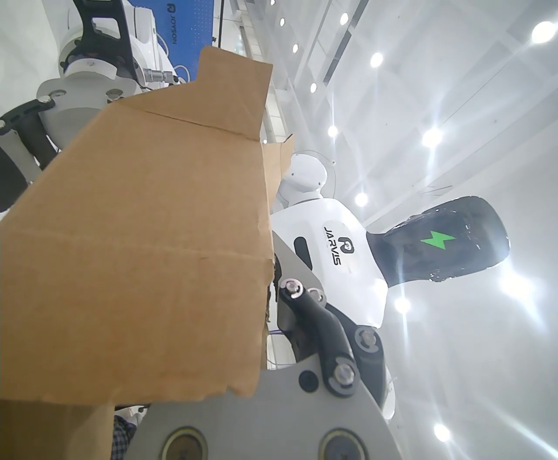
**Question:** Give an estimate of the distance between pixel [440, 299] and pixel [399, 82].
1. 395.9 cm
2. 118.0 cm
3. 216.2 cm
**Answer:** 1

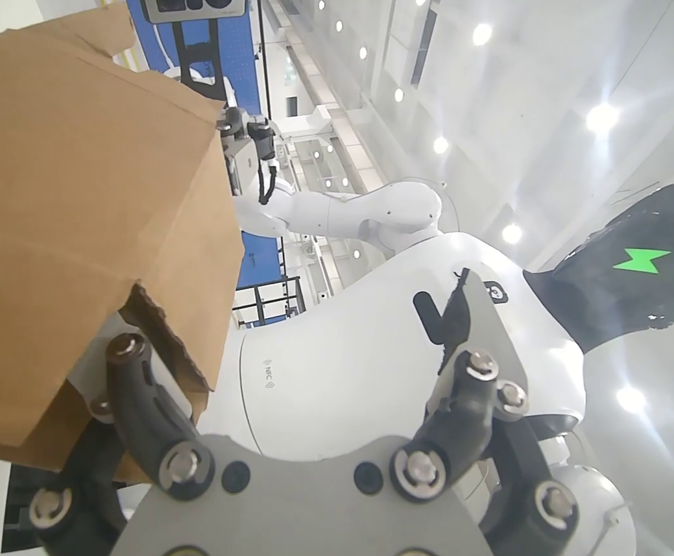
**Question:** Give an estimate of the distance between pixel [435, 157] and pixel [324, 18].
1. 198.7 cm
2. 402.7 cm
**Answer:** 2

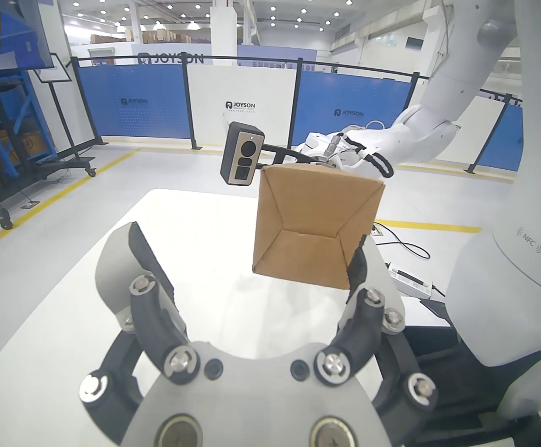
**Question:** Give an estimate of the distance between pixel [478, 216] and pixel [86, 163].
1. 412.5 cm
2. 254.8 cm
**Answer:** 1

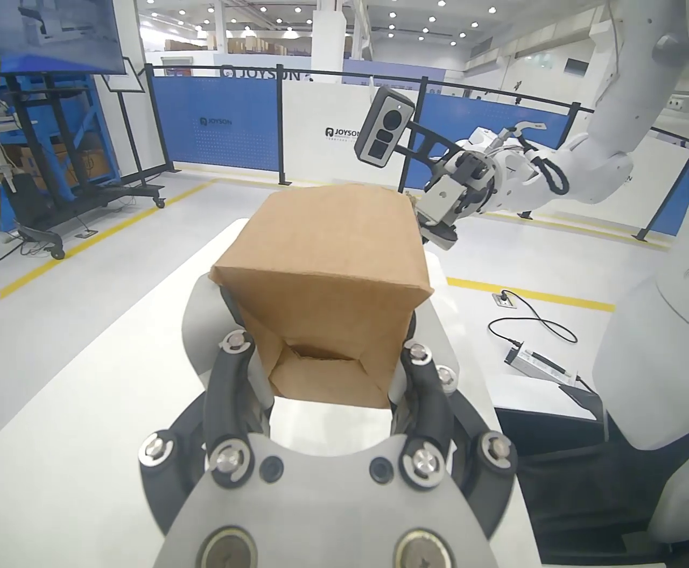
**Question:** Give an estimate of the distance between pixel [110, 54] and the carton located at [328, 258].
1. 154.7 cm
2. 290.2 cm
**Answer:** 2

